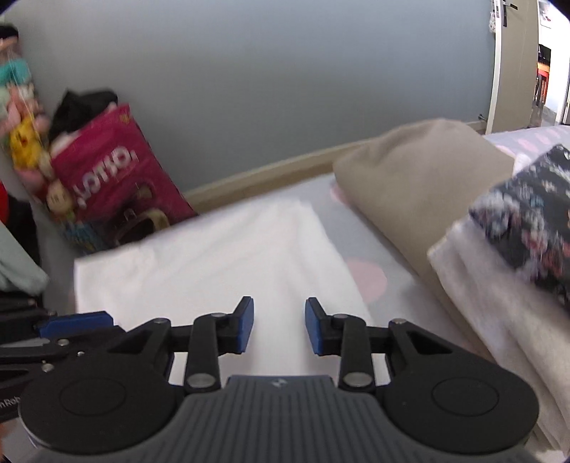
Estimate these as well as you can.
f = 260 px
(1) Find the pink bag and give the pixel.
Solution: (114, 171)
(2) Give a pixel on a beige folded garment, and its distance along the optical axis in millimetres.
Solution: (420, 178), 334 mm
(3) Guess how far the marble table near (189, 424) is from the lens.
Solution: No marble table in view
